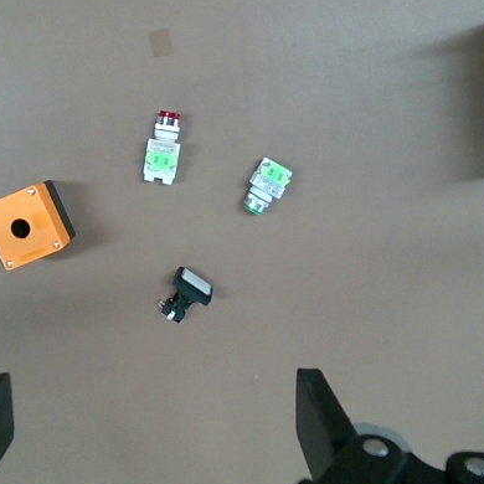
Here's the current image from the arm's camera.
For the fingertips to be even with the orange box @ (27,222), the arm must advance 0.363 meters.
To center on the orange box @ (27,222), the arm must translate left.
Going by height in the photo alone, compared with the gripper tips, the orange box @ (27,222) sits higher.
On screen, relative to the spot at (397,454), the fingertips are higher.
